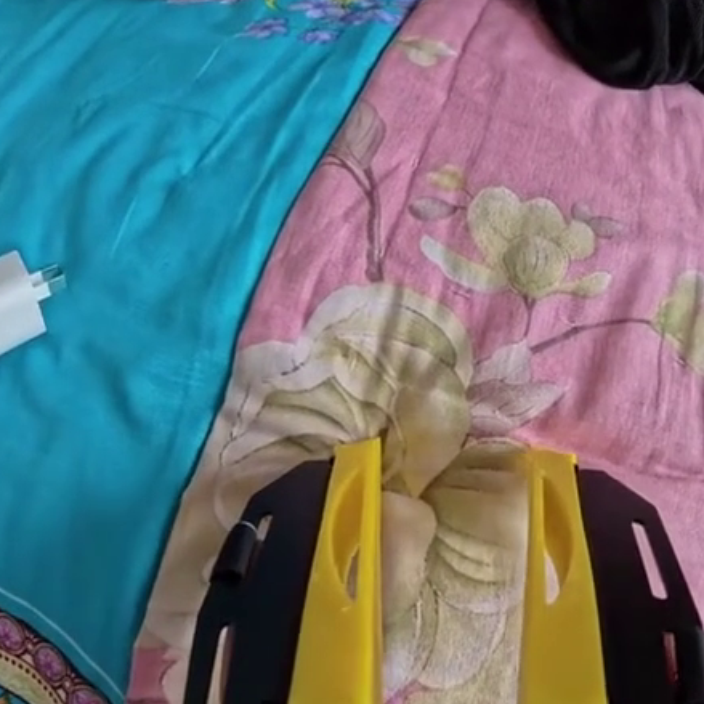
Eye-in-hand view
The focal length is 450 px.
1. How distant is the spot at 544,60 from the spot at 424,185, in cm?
It's about 13.1 cm.
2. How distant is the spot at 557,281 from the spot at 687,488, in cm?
It's about 10.4 cm.
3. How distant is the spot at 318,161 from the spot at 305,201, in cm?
It's about 2.4 cm.
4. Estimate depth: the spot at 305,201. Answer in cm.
That's 18.9 cm.
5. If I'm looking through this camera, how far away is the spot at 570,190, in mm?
Roughly 189 mm from the viewpoint.
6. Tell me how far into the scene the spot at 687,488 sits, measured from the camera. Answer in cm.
Depth: 14.3 cm.
